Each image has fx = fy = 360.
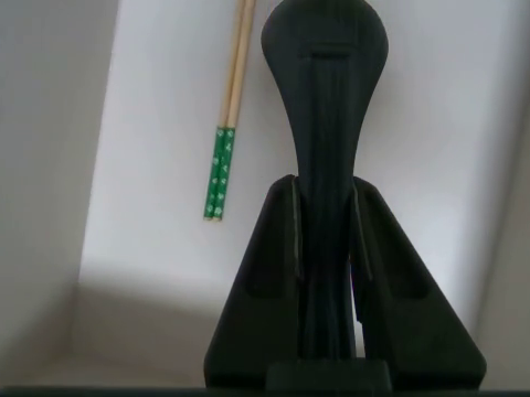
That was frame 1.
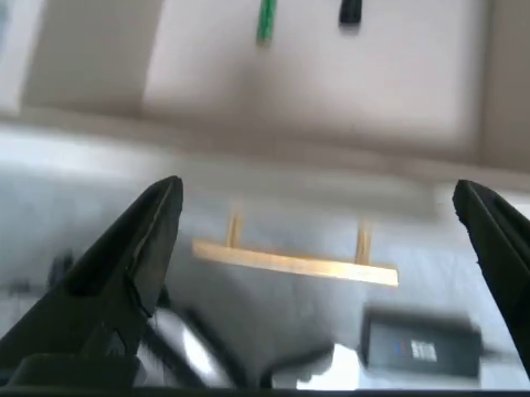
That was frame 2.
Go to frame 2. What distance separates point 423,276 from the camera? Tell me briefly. The range from the camera to point 423,276 is 0.702 meters.
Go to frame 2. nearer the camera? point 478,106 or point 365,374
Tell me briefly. Between point 365,374 and point 478,106, the nearer to the camera turns out to be point 478,106.
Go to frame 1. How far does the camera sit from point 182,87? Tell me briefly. In camera coordinates, point 182,87 has a depth of 0.288 meters.
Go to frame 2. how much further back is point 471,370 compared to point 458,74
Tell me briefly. Relative to point 458,74, point 471,370 is further back by 0.329 meters.
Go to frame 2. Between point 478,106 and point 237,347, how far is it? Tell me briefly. Straight-line distance, point 237,347 to point 478,106: 0.615 meters.
